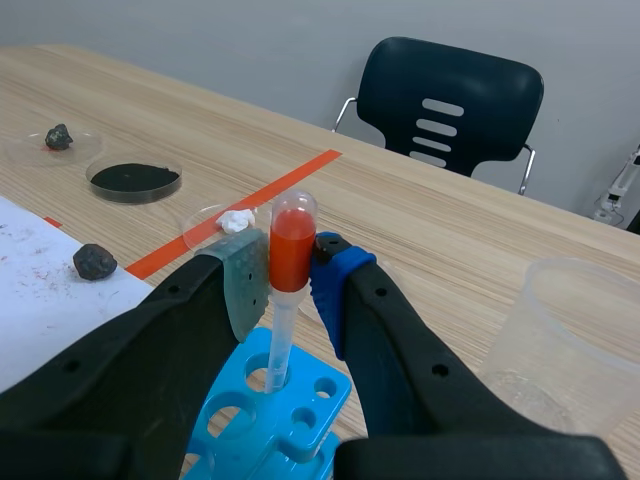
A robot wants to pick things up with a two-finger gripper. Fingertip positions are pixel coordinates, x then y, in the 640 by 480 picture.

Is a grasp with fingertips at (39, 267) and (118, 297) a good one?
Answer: No

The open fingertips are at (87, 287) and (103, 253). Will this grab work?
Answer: Yes

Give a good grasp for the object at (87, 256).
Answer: [[59, 254], [135, 281]]

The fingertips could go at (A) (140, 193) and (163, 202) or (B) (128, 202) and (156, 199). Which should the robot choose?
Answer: A

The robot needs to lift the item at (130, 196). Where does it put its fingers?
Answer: [[140, 189], [140, 212]]

